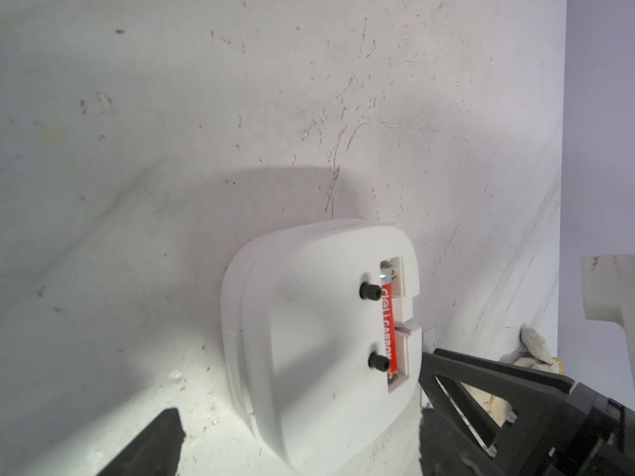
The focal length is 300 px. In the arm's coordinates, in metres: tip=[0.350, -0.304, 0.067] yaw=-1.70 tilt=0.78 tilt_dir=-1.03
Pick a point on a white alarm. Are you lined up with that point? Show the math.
White alarm: pixel (299, 364)
Where the gripper would land if lowered straight down: (291, 416)
Error right in the picture ~ 0.002 m
Error up in the picture ~ 0.016 m
Picture right, in the arm's axes = (cos(yaw), sin(yaw)) = (cos(-1.70), sin(-1.70)) = (-0.129, -0.992)
Picture up, in the arm's axes = (-sin(yaw), cos(yaw)) = (0.992, -0.129)
Move = error right * picture right + error up * picture up = 0.002 * (-0.129, -0.992) + 0.016 * (0.992, -0.129) = (0.016, -0.004) m
Target = tip + move = (0.350, -0.304) + (0.016, -0.004) = (0.366, -0.308) m
Length of the move = sqrt(0.016**2 + (-0.004)**2) = 0.016 m
Lined up (within 0.02 m)? 0.016 < 0.02, so yes
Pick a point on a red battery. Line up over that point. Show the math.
Red battery: pixel (387, 328)
Where the gripper would land if lowered straight down: (291, 416)
Error right in the picture ~ 0.055 m
Error up in the picture ~ 0.020 m
Picture right, in the arm's axes = (cos(yaw), sin(yaw)) = (cos(-1.70), sin(-1.70)) = (-0.129, -0.992)
Picture up, in the arm's axes = (-sin(yaw), cos(yaw)) = (0.992, -0.129)
Move = error right * picture right + error up * picture up = 0.055 * (-0.129, -0.992) + 0.020 * (0.992, -0.129) = (0.013, -0.057) m
Target = tip + move = (0.350, -0.304) + (0.013, -0.057) = (0.363, -0.361) m
Length of the move = sqrt(0.013**2 + (-0.057)**2) = 0.058 m
Lined up before moving (within 0.02 m)? 0.058 >= 0.02, so no
